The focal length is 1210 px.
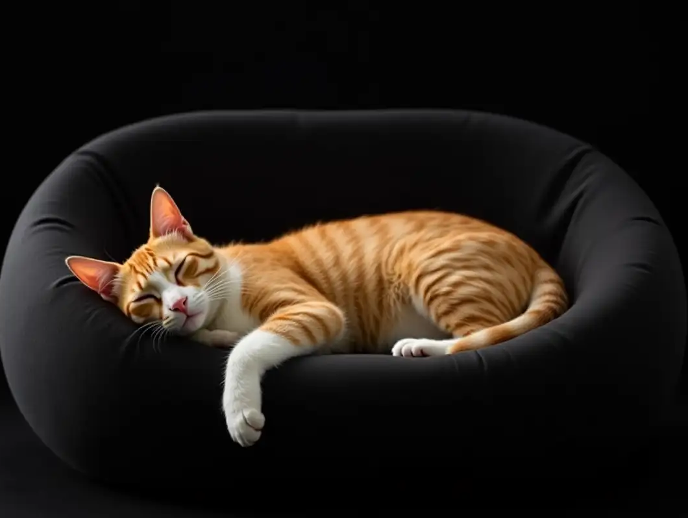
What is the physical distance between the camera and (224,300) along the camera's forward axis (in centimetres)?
288

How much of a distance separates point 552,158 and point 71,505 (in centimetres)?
170

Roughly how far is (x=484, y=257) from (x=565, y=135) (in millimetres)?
776

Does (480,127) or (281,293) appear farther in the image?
(480,127)

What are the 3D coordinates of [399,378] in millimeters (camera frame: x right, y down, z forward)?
(118, 254, 2579)

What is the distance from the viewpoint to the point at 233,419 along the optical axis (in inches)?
99.7

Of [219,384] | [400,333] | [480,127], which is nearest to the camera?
[219,384]

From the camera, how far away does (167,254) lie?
2813 millimetres

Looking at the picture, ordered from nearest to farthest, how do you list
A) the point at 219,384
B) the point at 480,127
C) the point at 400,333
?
the point at 219,384 < the point at 400,333 < the point at 480,127

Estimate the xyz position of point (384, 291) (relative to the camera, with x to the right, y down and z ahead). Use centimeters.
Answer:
(10, 8, 312)

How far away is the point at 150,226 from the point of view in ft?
10.6

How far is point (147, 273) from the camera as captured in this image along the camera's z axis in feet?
9.01

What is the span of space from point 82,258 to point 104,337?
196 mm

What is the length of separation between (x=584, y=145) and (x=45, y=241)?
5.11ft

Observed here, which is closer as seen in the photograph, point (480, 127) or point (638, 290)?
point (638, 290)

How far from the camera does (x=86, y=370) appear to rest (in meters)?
2.71

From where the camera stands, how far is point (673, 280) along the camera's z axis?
9.82ft

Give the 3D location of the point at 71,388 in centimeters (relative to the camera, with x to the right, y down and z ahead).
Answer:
(-62, 29, 274)

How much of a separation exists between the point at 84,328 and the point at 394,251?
848 mm

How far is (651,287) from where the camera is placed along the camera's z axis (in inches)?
113

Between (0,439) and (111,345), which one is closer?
(111,345)

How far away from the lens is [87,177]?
3376mm

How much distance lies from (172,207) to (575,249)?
3.70 ft
